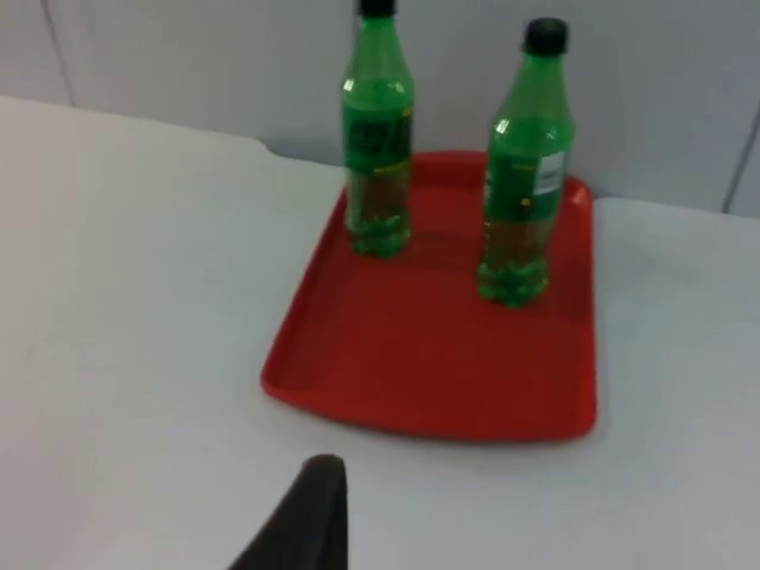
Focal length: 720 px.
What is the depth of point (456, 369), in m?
0.58
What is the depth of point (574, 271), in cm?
67.6
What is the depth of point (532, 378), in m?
0.57
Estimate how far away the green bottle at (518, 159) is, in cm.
55.4
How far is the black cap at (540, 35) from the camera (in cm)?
50.9
